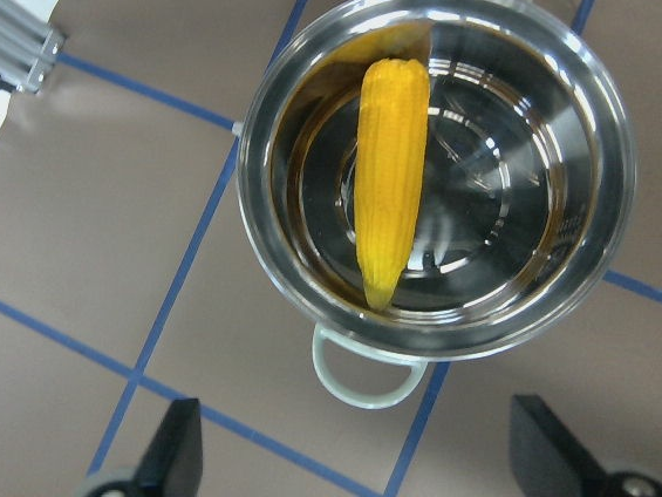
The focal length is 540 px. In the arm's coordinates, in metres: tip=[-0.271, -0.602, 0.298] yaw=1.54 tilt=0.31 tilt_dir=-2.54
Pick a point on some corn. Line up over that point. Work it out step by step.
Corn: pixel (395, 92)
Where the gripper would land: (381, 352)
Gap right in the image ≈ 0.012 m
Gap up in the image ≈ 0.174 m
Image right, in the arm's axes = (cos(yaw), sin(yaw)) = (cos(1.54), sin(1.54)) = (0.031, 1.000)
Image up, in the arm's axes = (-sin(yaw), cos(yaw)) = (-1.000, 0.031)
Move = gap right × image right + gap up × image up = 0.012 × (0.031, 1.000) + 0.174 × (-1.000, 0.031) = (-0.174, 0.017) m
Goal = tip + move = (-0.271, -0.602) + (-0.174, 0.017) = (-0.445, -0.585) m
Distance to move = √((-0.174)² + 0.017²) = 0.175 m
Lined up before the move (within 0.02 m)? 0.175 ≥ 0.02, so no
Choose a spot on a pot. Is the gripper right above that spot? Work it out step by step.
Pot: pixel (531, 171)
Where the gripper would land: (381, 352)
Gap right in the image ≈ 0.108 m
Gap up in the image ≈ 0.122 m
Image right, in the arm's axes = (cos(yaw), sin(yaw)) = (cos(1.54), sin(1.54)) = (0.031, 1.000)
Image up, in the arm's axes = (-sin(yaw), cos(yaw)) = (-1.000, 0.031)
Move = gap right × image right + gap up × image up = 0.108 × (0.031, 1.000) + 0.122 × (-1.000, 0.031) = (-0.119, 0.112) m
Goal = tip + move = (-0.271, -0.602) + (-0.119, 0.112) = (-0.390, -0.490) m
Distance to move = √((-0.119)² + 0.112²) = 0.163 m
Lined up (within 0.02 m)? 0.163 ≥ 0.02, so no
